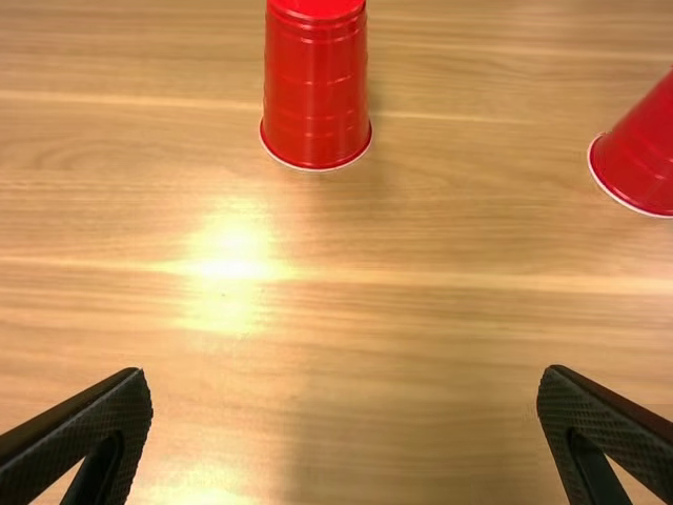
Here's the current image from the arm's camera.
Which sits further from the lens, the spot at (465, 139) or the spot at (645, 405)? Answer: The spot at (465, 139)
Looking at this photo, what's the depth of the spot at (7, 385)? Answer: About 23.4 centimeters
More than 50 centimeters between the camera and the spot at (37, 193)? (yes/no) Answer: No
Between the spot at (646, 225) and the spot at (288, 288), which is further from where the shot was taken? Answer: The spot at (646, 225)
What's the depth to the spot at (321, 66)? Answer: About 26.3 centimeters
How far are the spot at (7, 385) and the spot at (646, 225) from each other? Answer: About 44.9 centimeters
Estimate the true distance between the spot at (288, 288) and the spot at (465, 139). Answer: About 20.6 centimeters
